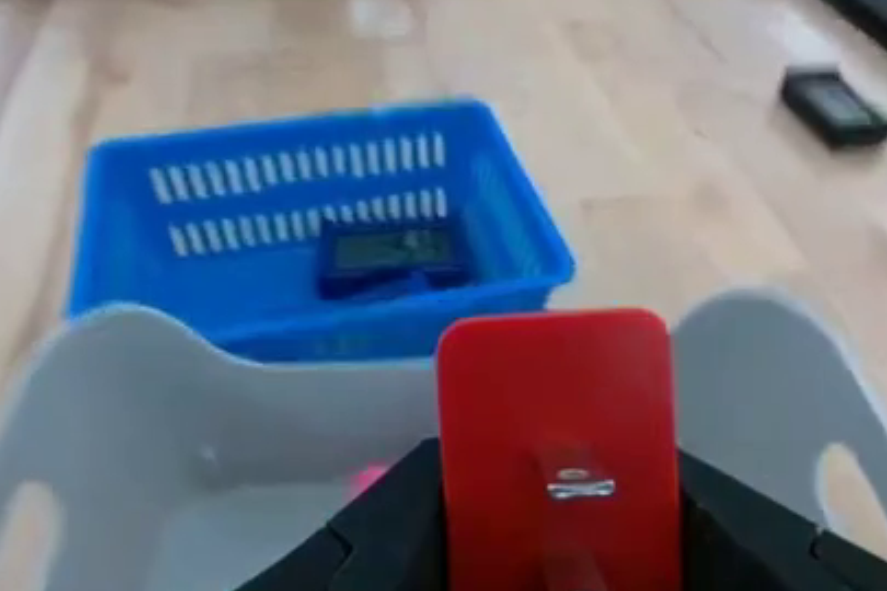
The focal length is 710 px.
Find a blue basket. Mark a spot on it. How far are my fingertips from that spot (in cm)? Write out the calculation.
Where the fingertips would meet: at (544, 468), depth: about 10.9 cm
Blue basket: at (213, 202), depth: about 27.7 cm
Ahead = object depth - fingertip depth = 27.7 - 10.9 = 16.8 cm
Right of the fingertips: about -11.4 cm
Down from the fingertips: about -7.6 cm
Total distance = sqrt(ahead^2 + right^2 + down^2) = sqrt(16.8^2 + (-11.4)^2 + (-7.6)^2) = 21.7 cm
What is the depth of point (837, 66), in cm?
43.6
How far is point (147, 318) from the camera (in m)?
0.169
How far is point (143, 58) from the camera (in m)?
0.410
